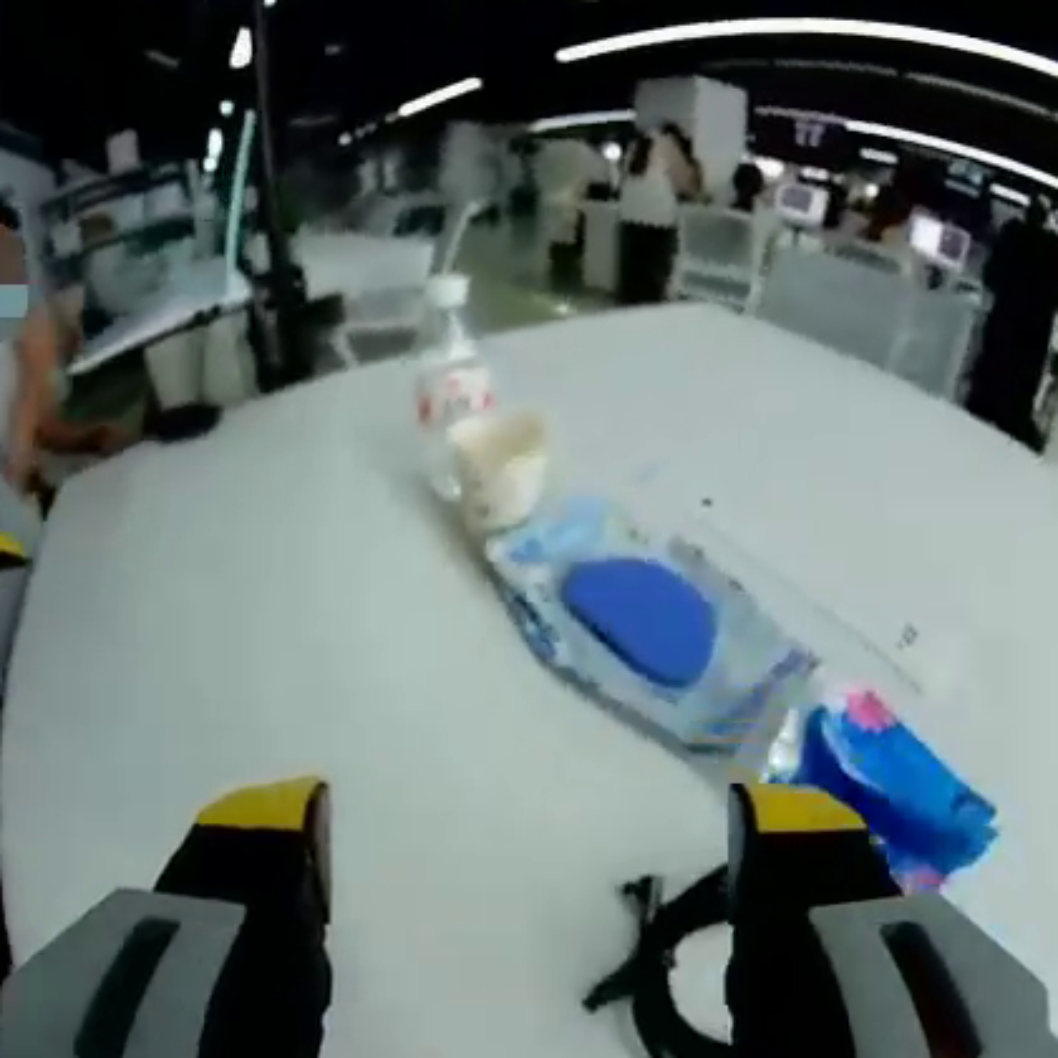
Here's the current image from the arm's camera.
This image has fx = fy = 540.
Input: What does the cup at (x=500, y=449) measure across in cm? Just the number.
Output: 5.9
